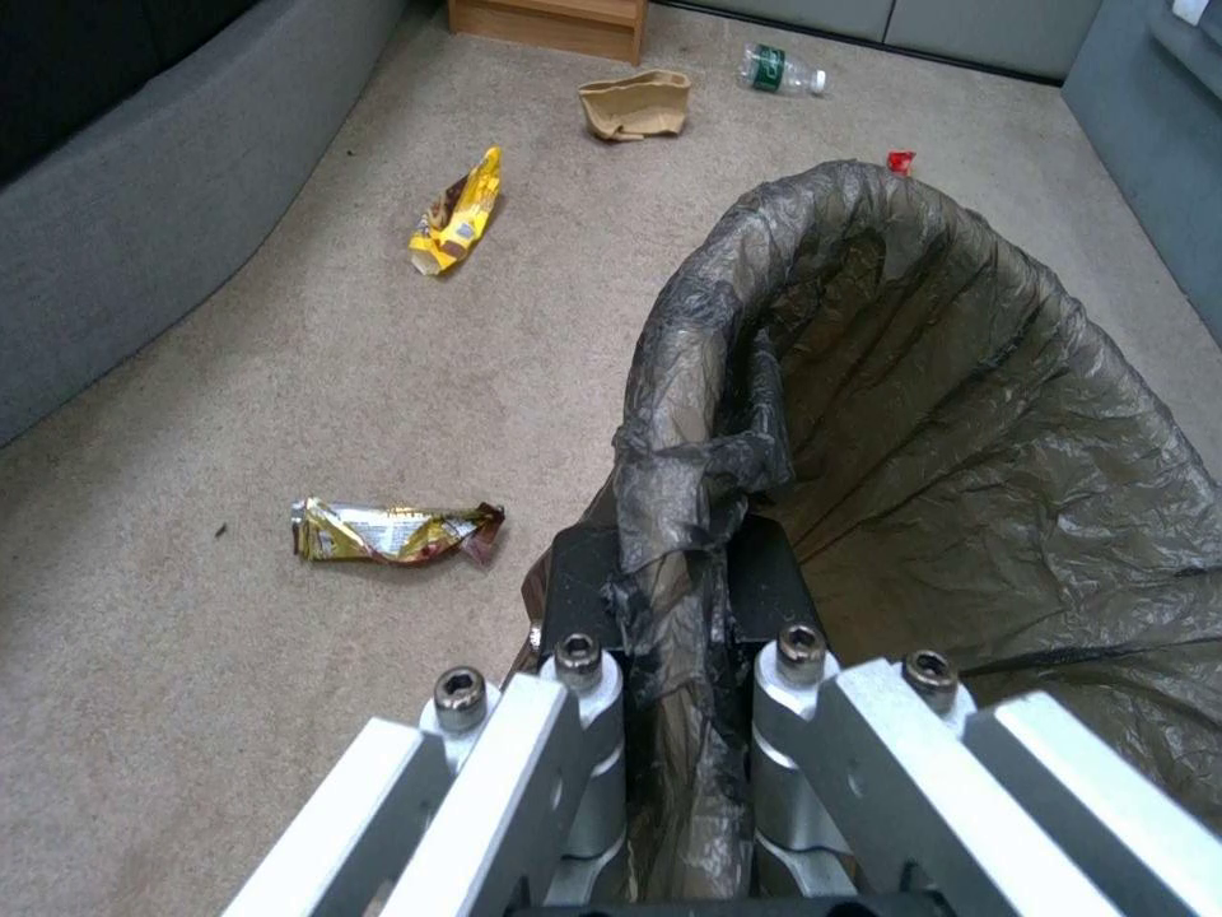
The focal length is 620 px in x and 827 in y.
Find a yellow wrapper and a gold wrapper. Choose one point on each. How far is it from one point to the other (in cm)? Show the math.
Yellow wrapper: at (458, 218), depth ≈ 83.5 cm
Gold wrapper: at (395, 531), depth ≈ 56.1 cm
Gap in the image plane ≈ 29.4 cm
Depth gap = 83.5 − 56.1 = 27.4 cm
Straight-line distance = √(gap in the image plane² + depth gap²) = √(29.4² + 27.4²) = 40.2 cm
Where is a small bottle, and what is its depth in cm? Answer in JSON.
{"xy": [780, 69], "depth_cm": 118.7}
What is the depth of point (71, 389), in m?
0.62
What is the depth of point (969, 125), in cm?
121.8
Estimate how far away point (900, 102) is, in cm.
123.8
